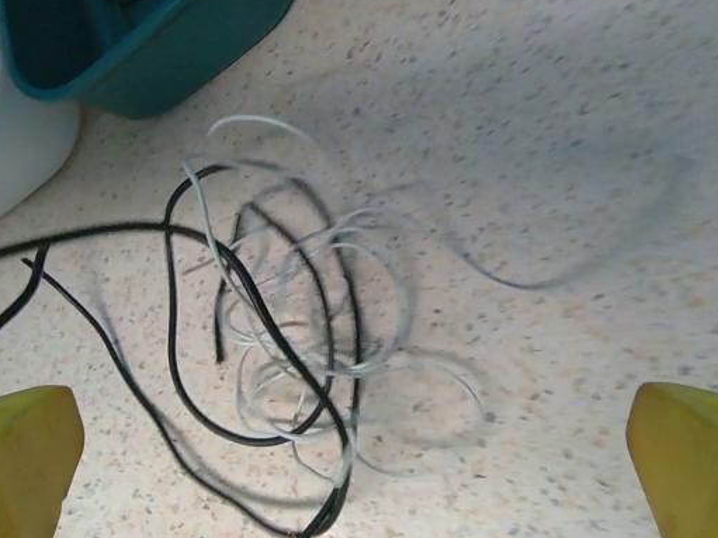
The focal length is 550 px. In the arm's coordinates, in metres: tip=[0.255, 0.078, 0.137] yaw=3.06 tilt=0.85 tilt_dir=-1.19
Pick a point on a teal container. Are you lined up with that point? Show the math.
Teal container: pixel (125, 48)
Going straight down, the gripper lands at: (512, 387)
Gap right in the picture: about -0.141 m
Gap up in the picture: about 0.147 m
Picture right, in the arm's axes = (cos(yaw), sin(yaw)) = (cos(3.06), sin(3.06)) = (-0.997, 0.082)
Picture up, in the arm's axes = (-sin(yaw), cos(yaw)) = (-0.082, -0.997)
Move = gap right * picture right + gap up * picture up = -0.141 * (-0.997, 0.082) + 0.147 * (-0.082, -0.997) = (0.129, -0.158) m
New position = tip + move = (0.255, 0.078) + (0.129, -0.158) = (0.384, -0.080) m
Length of the move = sqrt(0.129^2 + (-0.158)^2) = 0.204 m
Lined up (within 0.02 m)? 0.204 >= 0.02, so no
